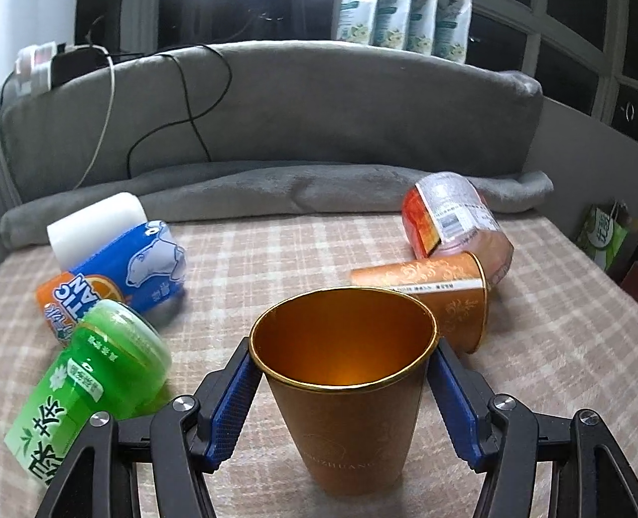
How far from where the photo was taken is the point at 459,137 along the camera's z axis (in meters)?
0.377

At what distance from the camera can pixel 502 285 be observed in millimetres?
264

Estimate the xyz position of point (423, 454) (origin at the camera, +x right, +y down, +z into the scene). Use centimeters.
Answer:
(5.8, 11.3, 14.4)

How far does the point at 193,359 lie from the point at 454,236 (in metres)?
0.206

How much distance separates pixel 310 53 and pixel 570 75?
1.650 metres

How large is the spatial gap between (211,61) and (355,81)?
0.168m

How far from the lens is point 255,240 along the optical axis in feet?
1.028

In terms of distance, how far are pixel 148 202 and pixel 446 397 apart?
355 millimetres

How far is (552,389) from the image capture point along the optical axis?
167 millimetres

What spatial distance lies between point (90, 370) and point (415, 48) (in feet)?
2.056

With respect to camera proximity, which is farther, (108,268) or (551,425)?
(108,268)

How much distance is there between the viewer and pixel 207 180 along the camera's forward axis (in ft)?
1.107

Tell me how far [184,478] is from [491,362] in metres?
0.215

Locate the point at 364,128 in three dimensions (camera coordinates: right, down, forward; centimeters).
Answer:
(5.4, -16.2, 35.6)

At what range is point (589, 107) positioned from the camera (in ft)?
3.607

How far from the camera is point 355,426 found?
91mm

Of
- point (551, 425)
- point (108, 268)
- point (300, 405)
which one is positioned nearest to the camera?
point (551, 425)

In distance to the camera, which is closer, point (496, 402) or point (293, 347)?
point (496, 402)

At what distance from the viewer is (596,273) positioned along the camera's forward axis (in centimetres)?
27.7

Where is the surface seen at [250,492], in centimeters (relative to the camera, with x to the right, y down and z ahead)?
(-3.9, 12.3, 12.7)

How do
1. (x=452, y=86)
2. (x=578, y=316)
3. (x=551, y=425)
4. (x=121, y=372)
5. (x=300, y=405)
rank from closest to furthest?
(x=551, y=425) → (x=300, y=405) → (x=121, y=372) → (x=578, y=316) → (x=452, y=86)

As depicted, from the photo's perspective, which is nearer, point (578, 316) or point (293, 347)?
point (293, 347)

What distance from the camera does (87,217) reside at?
0.214m
